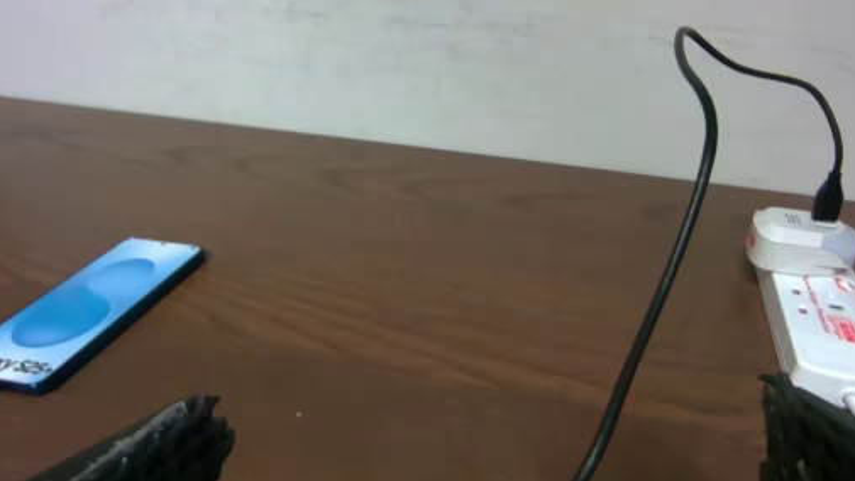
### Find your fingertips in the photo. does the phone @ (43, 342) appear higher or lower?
higher

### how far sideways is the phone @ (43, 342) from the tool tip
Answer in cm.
left 27.4 centimetres

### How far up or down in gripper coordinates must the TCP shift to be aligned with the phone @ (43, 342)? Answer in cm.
down 12.5 centimetres

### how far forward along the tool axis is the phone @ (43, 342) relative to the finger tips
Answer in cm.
about 20.9 centimetres

